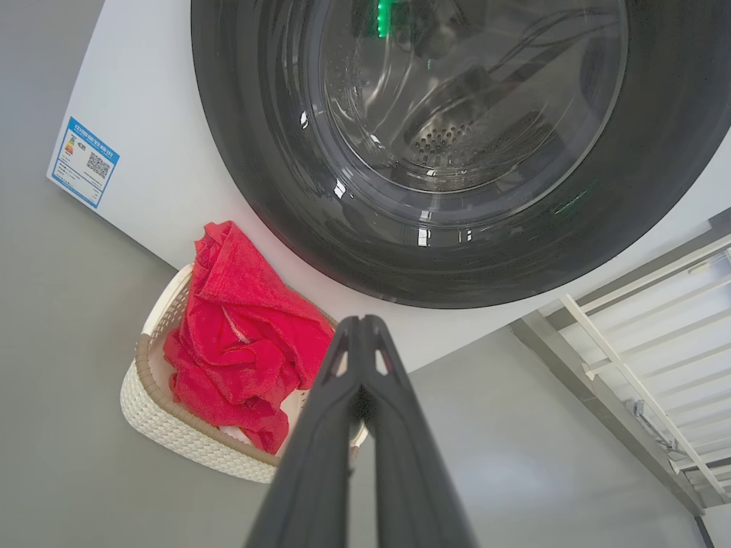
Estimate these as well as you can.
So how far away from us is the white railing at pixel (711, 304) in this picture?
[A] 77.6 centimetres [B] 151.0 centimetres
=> [B]
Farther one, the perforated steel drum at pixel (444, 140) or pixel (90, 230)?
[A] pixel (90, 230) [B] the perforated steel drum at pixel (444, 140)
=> [A]
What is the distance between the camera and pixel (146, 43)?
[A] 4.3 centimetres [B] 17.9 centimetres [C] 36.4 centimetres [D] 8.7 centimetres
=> [C]
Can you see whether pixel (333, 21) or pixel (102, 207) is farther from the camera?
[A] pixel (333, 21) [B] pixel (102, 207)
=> [B]
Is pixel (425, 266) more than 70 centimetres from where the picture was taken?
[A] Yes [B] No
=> [B]
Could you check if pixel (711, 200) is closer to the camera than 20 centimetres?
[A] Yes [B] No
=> [B]
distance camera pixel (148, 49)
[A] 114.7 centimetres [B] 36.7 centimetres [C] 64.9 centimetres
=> [B]
